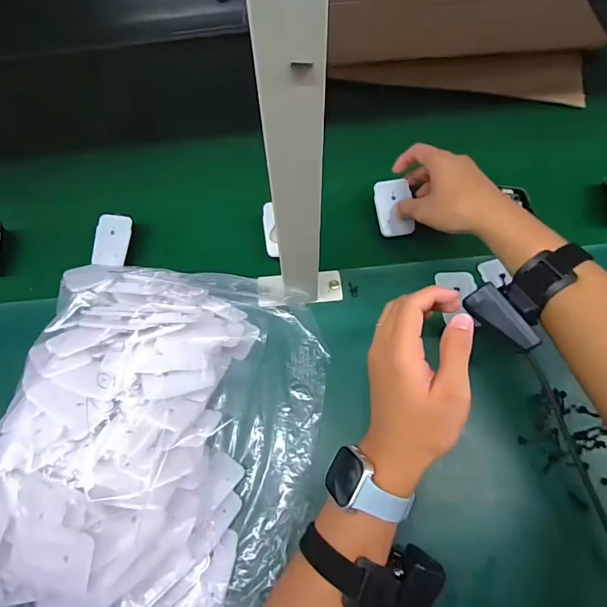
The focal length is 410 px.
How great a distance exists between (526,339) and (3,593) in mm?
487

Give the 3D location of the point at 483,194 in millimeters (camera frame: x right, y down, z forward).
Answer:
(172, -107, 407)

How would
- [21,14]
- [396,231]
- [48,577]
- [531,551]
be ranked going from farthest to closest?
[21,14], [396,231], [531,551], [48,577]

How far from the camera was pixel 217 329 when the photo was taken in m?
0.423

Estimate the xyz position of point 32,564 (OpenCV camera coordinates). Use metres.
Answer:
(-0.217, 0.207, 0.324)

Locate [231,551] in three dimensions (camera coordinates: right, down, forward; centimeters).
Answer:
(-6.7, 22.4, 38.2)

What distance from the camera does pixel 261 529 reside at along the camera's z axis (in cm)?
39.2

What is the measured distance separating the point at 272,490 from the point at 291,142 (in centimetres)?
31.8

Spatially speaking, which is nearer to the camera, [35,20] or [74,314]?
[74,314]

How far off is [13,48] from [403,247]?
4.355 ft

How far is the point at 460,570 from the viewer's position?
386mm

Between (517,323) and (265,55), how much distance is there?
31.0 centimetres

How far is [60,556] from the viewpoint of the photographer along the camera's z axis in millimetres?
320

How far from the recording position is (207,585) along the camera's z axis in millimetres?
363

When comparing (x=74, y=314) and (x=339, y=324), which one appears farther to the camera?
(x=339, y=324)

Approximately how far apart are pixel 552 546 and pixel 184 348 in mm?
371

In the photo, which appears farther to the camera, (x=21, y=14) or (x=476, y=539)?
(x=21, y=14)

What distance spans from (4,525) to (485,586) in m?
0.408

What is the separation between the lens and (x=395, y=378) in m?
0.321

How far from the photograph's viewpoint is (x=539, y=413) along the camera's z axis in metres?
0.437

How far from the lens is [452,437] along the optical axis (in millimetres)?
314

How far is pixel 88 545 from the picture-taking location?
1.044 ft

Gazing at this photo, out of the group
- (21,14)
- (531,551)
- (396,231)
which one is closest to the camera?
(531,551)
